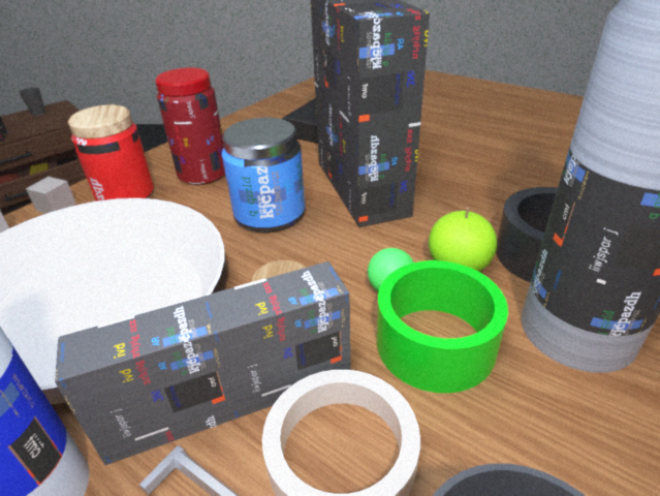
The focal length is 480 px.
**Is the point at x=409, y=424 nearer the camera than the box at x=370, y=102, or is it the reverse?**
point at x=409, y=424

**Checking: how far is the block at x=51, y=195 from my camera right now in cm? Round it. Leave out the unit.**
55

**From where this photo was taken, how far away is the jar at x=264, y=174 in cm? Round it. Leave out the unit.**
47

